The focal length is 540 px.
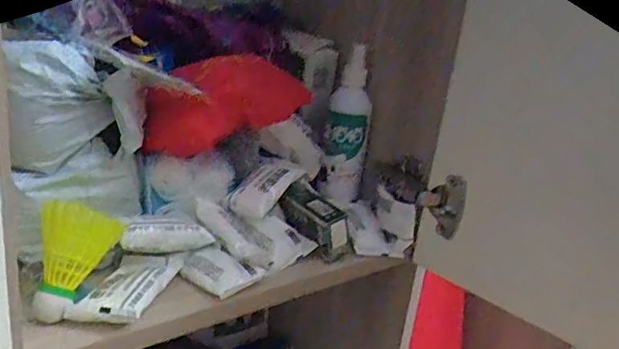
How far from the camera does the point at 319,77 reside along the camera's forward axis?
61.0 cm

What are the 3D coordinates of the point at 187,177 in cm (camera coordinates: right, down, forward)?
(-11.1, 0.3, 49.1)

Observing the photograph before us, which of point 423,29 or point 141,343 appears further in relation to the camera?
point 423,29

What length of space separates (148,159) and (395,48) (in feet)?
0.951

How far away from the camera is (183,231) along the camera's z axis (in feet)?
1.484

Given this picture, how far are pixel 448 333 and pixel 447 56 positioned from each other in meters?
0.764

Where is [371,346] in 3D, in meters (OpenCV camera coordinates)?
(0.079, 0.217, 0.680)

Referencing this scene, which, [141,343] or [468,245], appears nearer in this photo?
[141,343]

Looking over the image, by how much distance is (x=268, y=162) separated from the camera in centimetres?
56.3

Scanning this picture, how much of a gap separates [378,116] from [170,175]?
0.251 metres

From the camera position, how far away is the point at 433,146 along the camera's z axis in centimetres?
54.1

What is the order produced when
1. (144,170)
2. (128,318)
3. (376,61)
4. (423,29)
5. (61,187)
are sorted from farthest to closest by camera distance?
(376,61) → (423,29) → (144,170) → (61,187) → (128,318)

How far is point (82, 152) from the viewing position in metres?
0.419

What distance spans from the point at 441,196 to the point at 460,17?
0.170m

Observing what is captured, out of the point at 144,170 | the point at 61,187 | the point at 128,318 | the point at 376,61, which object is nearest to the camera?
the point at 128,318

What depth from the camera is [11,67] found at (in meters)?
0.369

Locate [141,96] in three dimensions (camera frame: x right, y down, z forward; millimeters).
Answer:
(-130, -60, 417)

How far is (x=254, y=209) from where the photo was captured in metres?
0.503

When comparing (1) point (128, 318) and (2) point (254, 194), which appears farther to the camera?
(2) point (254, 194)

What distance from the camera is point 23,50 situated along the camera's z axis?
0.370 meters

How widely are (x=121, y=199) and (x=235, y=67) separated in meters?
0.154

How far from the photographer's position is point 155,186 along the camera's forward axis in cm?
48.0

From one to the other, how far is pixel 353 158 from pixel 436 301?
2.002 feet
